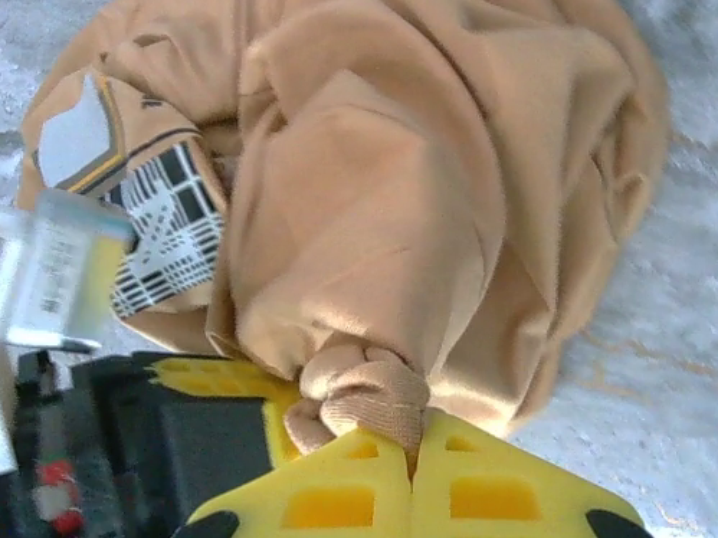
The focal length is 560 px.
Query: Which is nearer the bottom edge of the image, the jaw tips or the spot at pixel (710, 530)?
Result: The spot at pixel (710, 530)
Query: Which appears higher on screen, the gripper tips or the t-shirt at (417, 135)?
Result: The t-shirt at (417, 135)
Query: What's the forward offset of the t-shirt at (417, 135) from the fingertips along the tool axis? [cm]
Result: Approx. 8 centimetres
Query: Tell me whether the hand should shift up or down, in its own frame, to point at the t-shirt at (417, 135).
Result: Up
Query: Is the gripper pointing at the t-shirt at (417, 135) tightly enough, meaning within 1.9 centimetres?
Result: No
